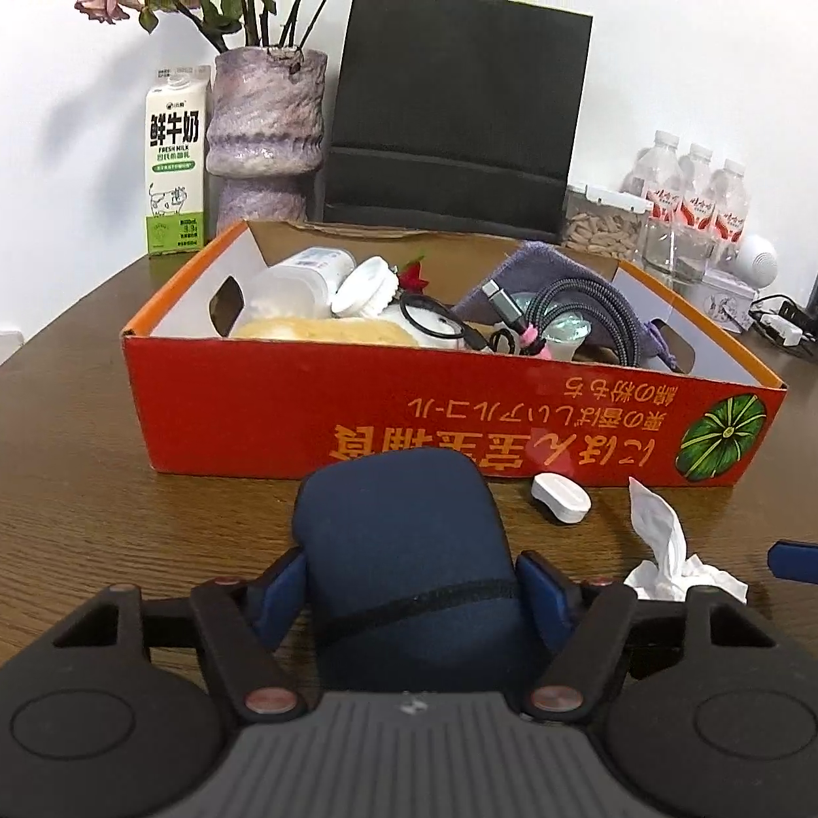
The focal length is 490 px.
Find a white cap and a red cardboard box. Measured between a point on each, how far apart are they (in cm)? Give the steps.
White cap: pixel (560, 496), depth ≈ 20.9 cm
Red cardboard box: pixel (354, 406), depth ≈ 19.3 cm
Offset in the image plane ≈ 9.6 cm
Depth offset = 20.9 - 19.3 = 1.6 cm
Straight-line distance = √(offset in the image plane² + depth offset²) = √(9.6² + 1.6²) = 9.7 cm
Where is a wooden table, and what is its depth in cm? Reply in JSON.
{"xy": [59, 491], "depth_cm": 18.9}
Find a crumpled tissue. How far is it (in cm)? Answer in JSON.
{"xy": [668, 556], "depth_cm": 16.8}
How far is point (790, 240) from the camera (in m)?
0.583
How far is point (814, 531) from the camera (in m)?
0.229
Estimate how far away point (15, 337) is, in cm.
64.5
